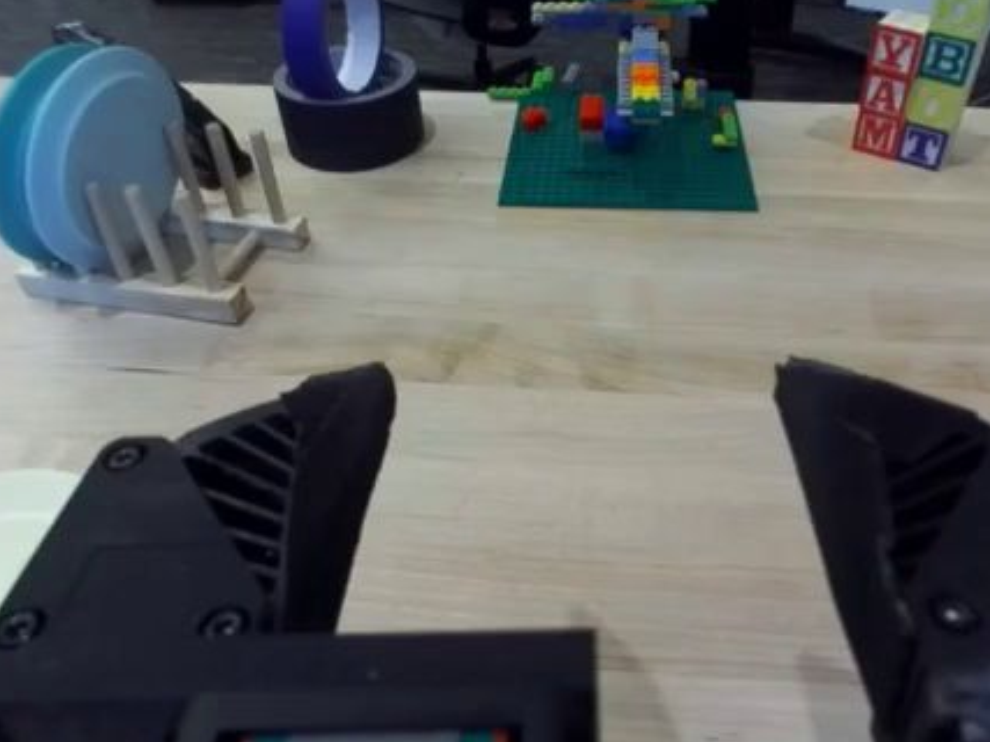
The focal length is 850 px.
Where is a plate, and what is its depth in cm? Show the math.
Position in the image: (110, 107)
Edge pixels: (93, 270), (109, 48)
Size in pixels = sqrt((109 - 93)^2 + (270 - 48)^2) = 223 px
Physical size ≈ 11.1 cm
Depth = focal length * physical size / size in pixels = 850 * 11.1 / 223 = 42.3 cm
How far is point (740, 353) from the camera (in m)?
0.423
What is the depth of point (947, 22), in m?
0.501
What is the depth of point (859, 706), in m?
0.286
